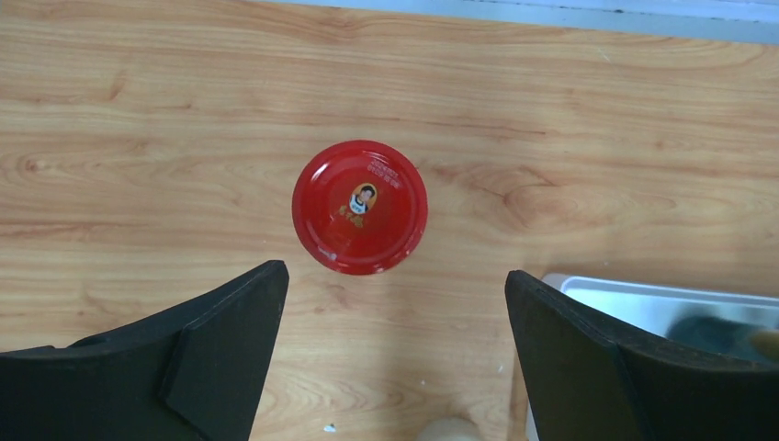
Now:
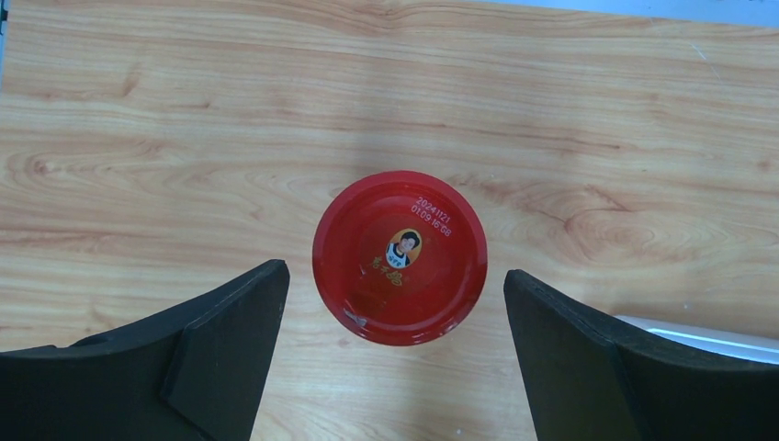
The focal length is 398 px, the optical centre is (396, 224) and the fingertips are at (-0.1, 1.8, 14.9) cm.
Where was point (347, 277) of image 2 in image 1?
[319, 225]
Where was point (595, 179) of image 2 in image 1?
[527, 160]
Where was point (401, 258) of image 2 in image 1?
[362, 206]
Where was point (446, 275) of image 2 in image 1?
[398, 217]
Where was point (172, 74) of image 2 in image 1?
[155, 80]
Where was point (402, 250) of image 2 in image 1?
[362, 200]
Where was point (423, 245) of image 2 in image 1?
[377, 195]
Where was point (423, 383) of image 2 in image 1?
[390, 342]
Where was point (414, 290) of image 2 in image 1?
[373, 230]
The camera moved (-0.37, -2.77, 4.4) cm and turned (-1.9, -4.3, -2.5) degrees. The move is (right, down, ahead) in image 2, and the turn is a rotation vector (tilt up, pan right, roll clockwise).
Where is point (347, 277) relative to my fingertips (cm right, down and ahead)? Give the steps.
Same point in image 1: (319, 225)
Lens distortion: small
Corrected for the turn = (319, 225) rotated by (1.9, 4.3, 2.5) degrees = (350, 209)
Parallax in y = 209 - 277 = -68 px
Pixels from centre = 209 - 224 = -15 px
Depth = (focal length · move down - pixels from centre · move ahead) / parallax = (398 · (-2.77) - (-15) · 4.4) / (-68) = (-1102.46 - (-66)) / (-68) = -1036.46 / (-68) = 15.2 cm
Right of the camera = (x - centre x) · depth / focal length = (347 - 396) · 15.2 / 398 = -1.9 cm
Down from the camera = (y - centre y) · depth / focal length = (277 - 224) · 15.2 / 398 = 2.0 cm
Offset = (right, down, depth) - fingertips = (-1.9, 2.0, 15.2) - (-0.1, 1.8, 14.9) = (-1.8, 0.2, 0.3) cm
Between the fingers? yes
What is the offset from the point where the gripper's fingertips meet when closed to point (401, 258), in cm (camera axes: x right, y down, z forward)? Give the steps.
Same point in image 1: (362, 206)
Lens distortion: small
Corrected for the turn = (362, 206) rotated by (1.9, 4.3, 2.5) degrees = (393, 192)
Parallax in y = 192 - 258 = -66 px
Pixels from centre = 192 - 224 = -32 px
Depth = (focal length · move down - pixels from centre · move ahead) / parallax = (398 · (-2.77) - (-32) · 4.4) / (-66) = (-1102.46 - (-140.8)) / (-66) = -961.66 / (-66) = 14.6 cm
Right of the camera = (x - centre x) · depth / focal length = (401 - 396) · 14.6 / 398 = 0.2 cm
Down from the camera = (y - centre y) · depth / focal length = (258 - 224) · 14.6 / 398 = 1.2 cm
Offset = (right, down, depth) - fingertips = (0.2, 1.2, 14.6) - (-0.1, 1.8, 14.9) = (0.3, -0.6, -0.3) cm
Between the fingers? yes
